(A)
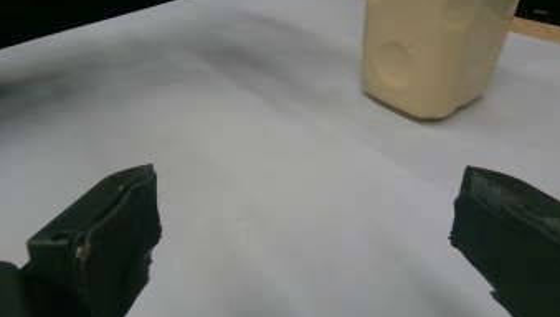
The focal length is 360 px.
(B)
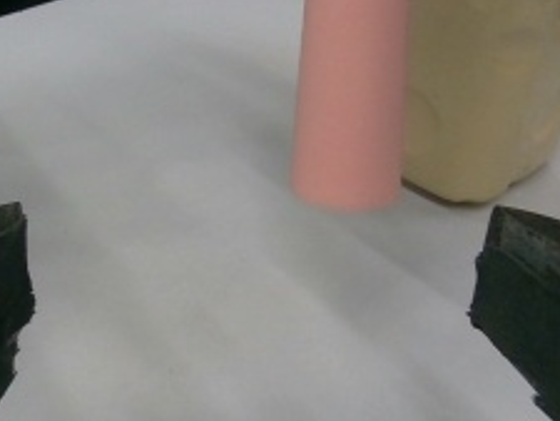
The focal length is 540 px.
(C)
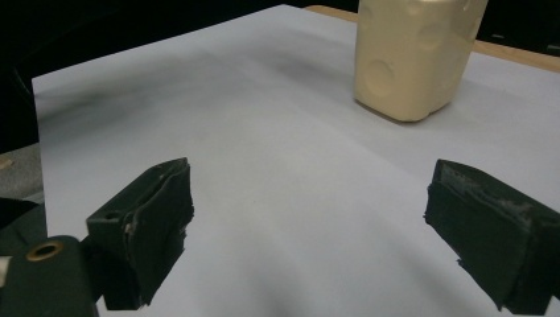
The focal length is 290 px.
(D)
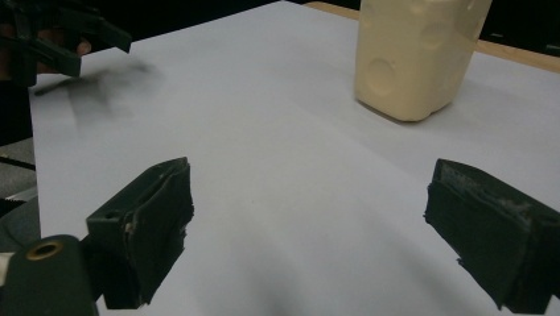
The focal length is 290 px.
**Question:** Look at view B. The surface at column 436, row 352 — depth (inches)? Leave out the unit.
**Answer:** 8.6

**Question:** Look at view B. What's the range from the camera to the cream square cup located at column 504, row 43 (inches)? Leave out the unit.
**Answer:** 8.7

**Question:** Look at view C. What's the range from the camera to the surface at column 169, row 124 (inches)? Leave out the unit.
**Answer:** 12.4

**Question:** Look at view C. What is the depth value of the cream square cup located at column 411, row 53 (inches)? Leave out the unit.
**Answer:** 8.9

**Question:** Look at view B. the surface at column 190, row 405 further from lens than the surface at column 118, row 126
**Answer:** No.

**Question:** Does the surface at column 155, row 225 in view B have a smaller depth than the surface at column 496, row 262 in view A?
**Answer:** No.

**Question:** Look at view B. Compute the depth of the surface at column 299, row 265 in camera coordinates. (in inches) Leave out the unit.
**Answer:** 9.9

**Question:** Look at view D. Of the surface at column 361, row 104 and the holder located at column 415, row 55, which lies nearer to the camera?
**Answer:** holder located at column 415, row 55

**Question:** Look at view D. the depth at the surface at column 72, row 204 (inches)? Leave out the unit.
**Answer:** 9.0

